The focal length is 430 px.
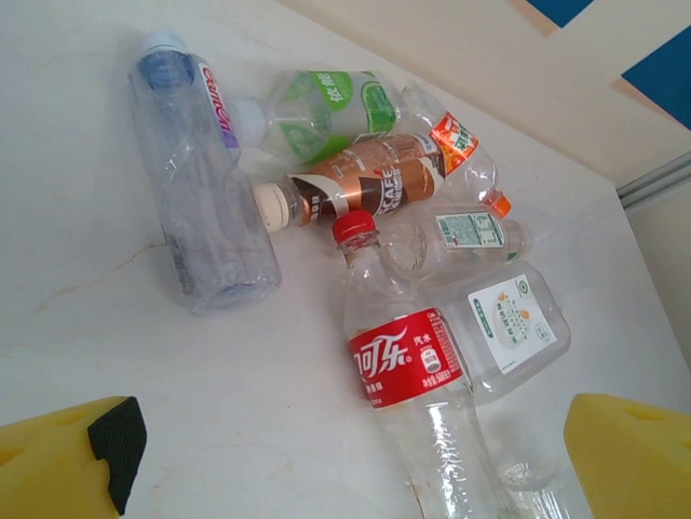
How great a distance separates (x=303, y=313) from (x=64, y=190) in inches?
6.23

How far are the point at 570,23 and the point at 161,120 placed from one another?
1.487ft

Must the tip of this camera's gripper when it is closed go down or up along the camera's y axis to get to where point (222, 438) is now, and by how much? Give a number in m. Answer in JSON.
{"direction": "down", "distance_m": 0.062}

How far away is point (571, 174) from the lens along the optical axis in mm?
638

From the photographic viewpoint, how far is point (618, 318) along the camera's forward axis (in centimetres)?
53.2

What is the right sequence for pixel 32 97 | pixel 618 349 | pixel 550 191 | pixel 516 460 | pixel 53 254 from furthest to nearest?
pixel 550 191 → pixel 618 349 → pixel 516 460 → pixel 32 97 → pixel 53 254

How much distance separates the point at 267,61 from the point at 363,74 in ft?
0.297

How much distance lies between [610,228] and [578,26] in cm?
30.6

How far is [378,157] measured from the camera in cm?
31.0

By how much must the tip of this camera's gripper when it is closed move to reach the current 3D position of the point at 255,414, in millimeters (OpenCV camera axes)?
(-54, 54, 149)

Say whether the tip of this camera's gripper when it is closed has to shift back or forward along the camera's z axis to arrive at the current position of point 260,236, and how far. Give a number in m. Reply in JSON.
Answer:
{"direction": "forward", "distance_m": 0.145}

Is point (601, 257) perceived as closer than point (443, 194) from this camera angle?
No

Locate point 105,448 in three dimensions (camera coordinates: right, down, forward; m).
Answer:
(-0.046, 0.036, 0.081)

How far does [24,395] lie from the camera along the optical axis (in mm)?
191

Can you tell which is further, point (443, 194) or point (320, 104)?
point (443, 194)

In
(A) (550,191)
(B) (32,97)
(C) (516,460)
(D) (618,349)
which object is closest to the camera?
(B) (32,97)

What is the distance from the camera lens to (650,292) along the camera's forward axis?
0.618m

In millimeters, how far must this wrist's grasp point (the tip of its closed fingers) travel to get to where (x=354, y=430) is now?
193

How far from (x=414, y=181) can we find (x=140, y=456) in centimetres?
27.3

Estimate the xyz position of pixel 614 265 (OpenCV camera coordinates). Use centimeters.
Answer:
(37.7, 0.9, 59.0)

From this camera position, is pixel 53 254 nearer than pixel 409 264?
Yes

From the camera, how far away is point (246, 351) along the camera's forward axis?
255mm

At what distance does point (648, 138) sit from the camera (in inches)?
25.10

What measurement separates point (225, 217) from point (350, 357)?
0.129 metres

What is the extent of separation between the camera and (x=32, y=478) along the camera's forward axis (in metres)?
0.064

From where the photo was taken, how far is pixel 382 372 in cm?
25.3

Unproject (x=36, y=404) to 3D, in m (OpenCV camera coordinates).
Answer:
(-0.141, 0.066, 0.191)
